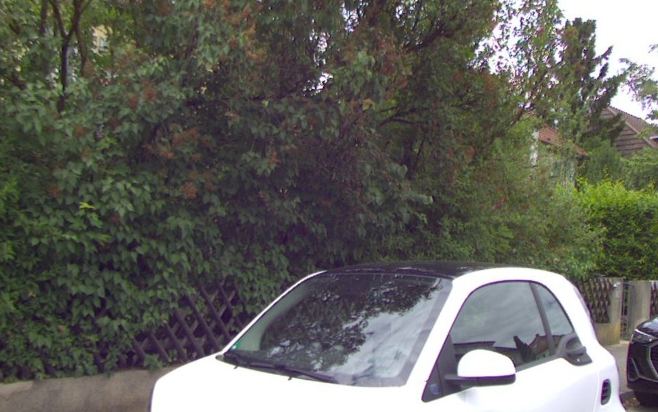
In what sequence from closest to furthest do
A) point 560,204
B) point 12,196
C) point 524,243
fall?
point 12,196 < point 524,243 < point 560,204

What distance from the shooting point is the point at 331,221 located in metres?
7.78

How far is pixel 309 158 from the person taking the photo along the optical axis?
7764 mm

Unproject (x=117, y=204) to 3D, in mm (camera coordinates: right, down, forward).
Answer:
(-1675, -12, 5265)

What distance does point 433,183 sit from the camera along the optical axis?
919 cm

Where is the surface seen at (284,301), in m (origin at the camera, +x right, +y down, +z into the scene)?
(-0.27, 0.54, 3.96)

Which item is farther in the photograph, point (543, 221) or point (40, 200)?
point (543, 221)

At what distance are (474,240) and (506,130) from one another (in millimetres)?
1494

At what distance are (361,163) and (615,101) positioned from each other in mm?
39436

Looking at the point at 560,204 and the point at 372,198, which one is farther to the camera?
the point at 560,204

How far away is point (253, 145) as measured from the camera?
648cm

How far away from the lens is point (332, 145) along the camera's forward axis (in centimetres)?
711

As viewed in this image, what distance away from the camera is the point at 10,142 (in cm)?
524

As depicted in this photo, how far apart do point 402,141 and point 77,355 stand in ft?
19.3

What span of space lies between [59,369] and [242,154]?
7.63ft

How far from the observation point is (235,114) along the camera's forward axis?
563cm

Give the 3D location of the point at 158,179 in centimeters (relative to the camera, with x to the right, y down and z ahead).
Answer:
(-145, -22, 572)

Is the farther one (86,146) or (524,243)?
(524,243)

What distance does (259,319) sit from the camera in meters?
3.77

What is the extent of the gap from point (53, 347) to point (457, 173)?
5.33 meters

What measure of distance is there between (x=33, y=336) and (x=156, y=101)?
2098mm

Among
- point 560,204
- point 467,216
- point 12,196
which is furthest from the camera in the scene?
point 560,204

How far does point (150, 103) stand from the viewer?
5.32 metres
